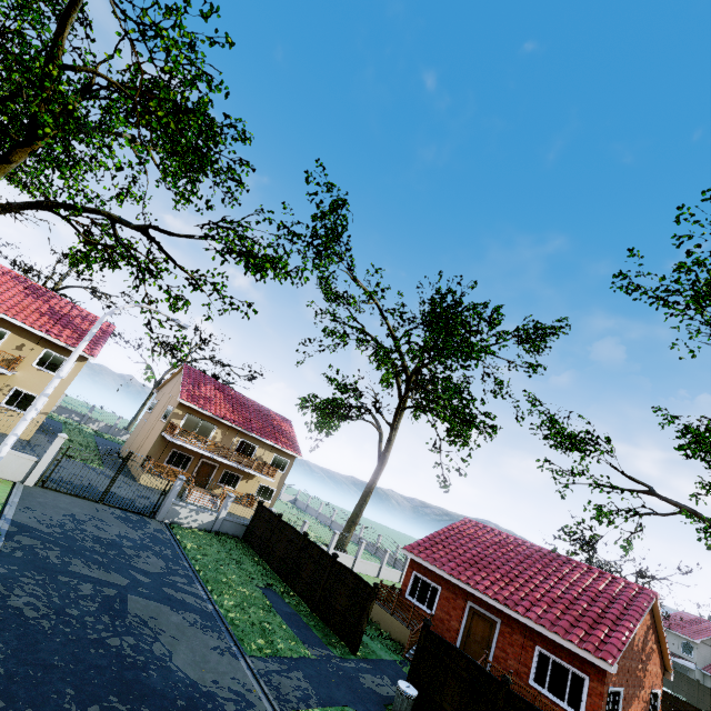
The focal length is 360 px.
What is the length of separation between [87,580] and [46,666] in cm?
421

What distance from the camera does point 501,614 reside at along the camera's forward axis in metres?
16.7

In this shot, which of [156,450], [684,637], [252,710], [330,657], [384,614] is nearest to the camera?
[252,710]

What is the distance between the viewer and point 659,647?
60.3 feet

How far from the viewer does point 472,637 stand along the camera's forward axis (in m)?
17.1

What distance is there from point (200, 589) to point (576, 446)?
78.3 feet

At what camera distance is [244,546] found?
22016 mm

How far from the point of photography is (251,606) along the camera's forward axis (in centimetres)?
1434

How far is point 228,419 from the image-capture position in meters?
32.2

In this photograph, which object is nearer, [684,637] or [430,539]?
[430,539]

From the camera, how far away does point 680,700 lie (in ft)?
72.7

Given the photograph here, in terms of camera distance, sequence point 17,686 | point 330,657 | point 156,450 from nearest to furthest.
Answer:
1. point 17,686
2. point 330,657
3. point 156,450

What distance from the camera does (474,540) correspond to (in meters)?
21.9

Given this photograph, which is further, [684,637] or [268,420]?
[684,637]

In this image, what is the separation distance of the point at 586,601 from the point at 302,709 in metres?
13.9

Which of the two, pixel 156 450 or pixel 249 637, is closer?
pixel 249 637

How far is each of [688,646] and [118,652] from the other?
74.0 m

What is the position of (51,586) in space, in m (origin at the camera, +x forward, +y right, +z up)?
(10.17, -8.69, -6.60)

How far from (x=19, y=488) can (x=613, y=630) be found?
86.3 ft

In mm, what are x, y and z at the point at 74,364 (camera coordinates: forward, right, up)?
(25859, -20405, -687)

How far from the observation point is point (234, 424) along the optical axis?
32.5 meters

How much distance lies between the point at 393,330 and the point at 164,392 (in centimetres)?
2520

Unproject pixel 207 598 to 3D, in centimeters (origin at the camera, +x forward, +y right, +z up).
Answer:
(1367, -570, -934)
